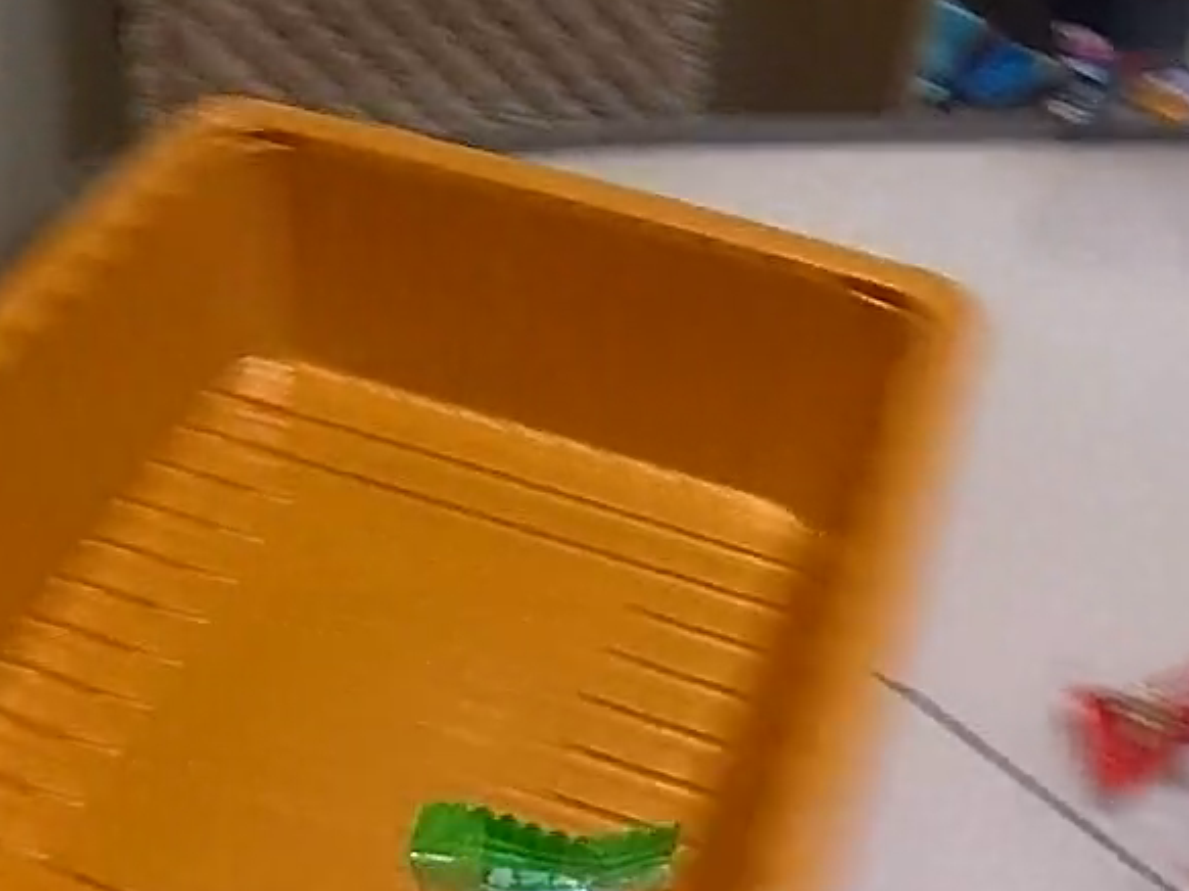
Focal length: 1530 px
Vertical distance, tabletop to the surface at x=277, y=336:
1.6 cm.
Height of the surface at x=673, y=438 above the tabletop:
1.5 cm.
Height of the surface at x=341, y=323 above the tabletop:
2.3 cm.
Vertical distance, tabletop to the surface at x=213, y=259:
4.3 cm.
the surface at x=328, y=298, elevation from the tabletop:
2.9 cm.
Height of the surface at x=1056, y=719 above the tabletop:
0.0 cm.
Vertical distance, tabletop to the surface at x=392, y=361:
1.6 cm.
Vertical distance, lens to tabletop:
26.6 cm.
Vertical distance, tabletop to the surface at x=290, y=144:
6.9 cm.
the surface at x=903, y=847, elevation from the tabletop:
0.0 cm.
